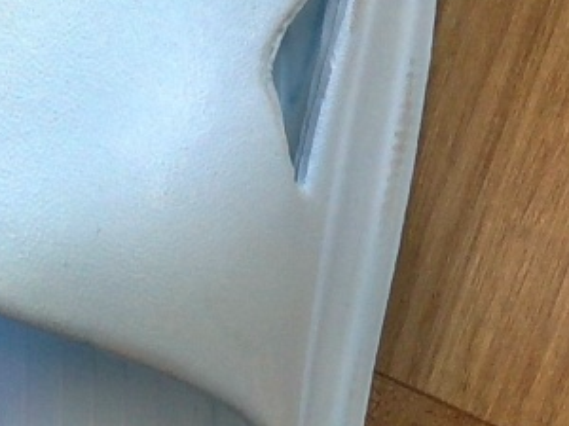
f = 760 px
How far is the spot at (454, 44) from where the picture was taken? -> roughly 12.0 centimetres
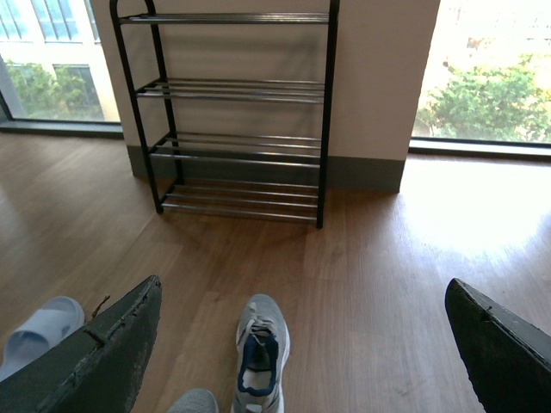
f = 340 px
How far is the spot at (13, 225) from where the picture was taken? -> roughly 101.2 centimetres
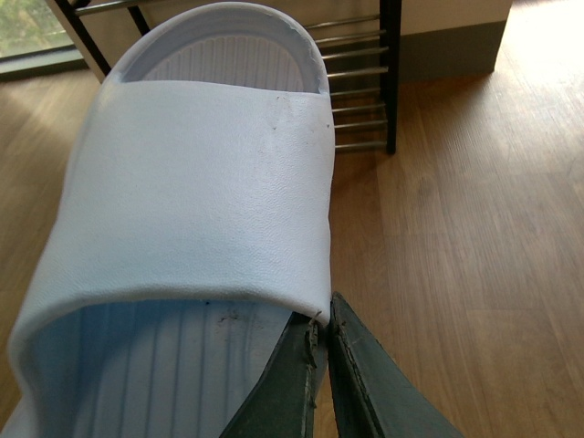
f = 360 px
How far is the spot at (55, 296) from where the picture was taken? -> roughly 7.7 centimetres
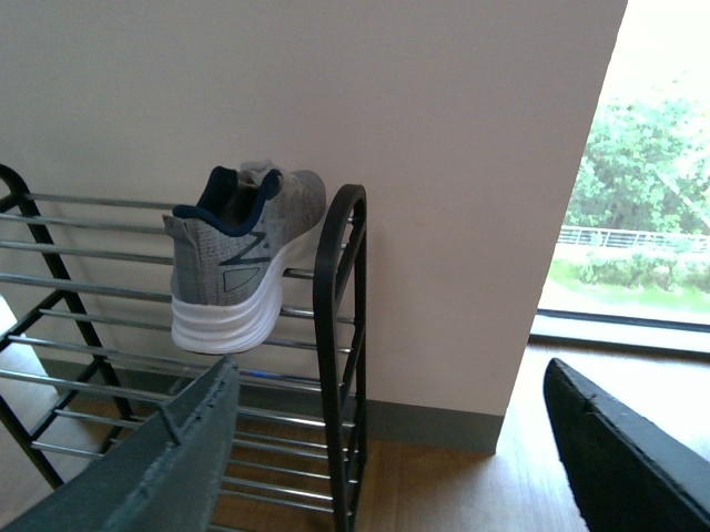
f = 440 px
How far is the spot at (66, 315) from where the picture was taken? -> roughly 67.8 centimetres
